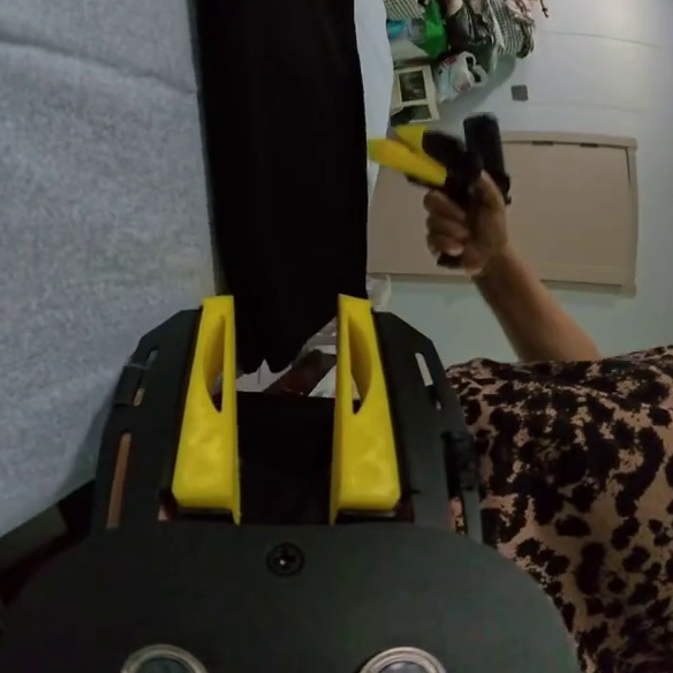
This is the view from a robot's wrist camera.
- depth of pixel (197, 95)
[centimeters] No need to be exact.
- Pixel (197, 95) sits about 13cm away.
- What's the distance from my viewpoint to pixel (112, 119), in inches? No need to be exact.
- Pixel (112, 119) sits about 4in away.
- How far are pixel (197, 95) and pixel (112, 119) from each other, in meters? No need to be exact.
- 0.06m or so.
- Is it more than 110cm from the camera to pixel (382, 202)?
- yes
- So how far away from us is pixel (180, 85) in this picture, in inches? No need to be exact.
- That's 5in.
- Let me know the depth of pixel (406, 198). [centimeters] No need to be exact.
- I'd estimate 209cm.
